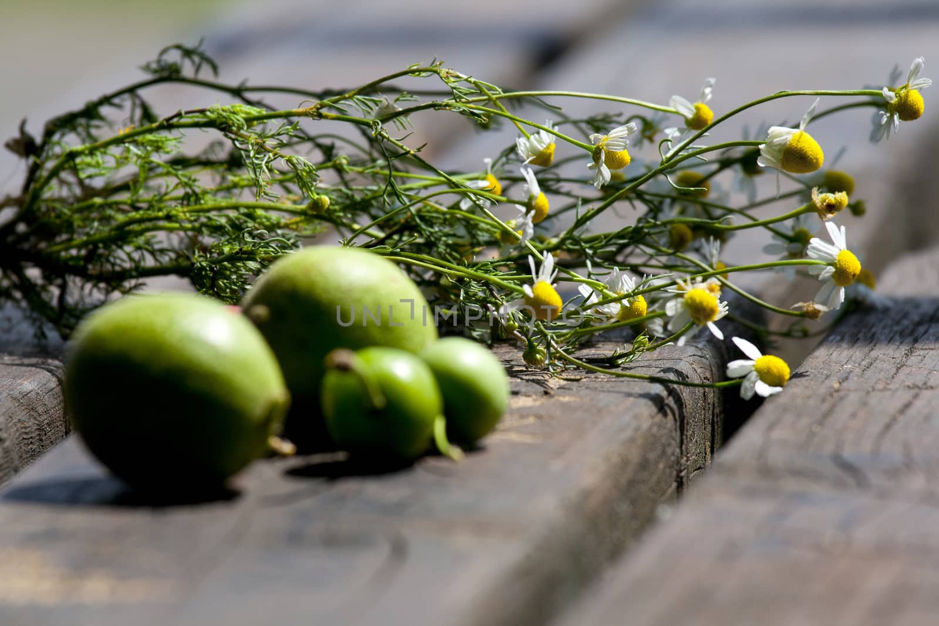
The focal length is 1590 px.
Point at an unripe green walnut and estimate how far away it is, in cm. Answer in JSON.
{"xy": [174, 391], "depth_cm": 29.1}
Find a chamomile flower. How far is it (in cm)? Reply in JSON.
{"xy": [834, 267], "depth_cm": 38.1}
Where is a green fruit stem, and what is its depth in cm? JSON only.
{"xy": [358, 370], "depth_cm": 29.8}
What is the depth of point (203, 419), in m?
0.292
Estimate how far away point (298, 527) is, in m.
0.285
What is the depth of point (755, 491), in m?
0.299
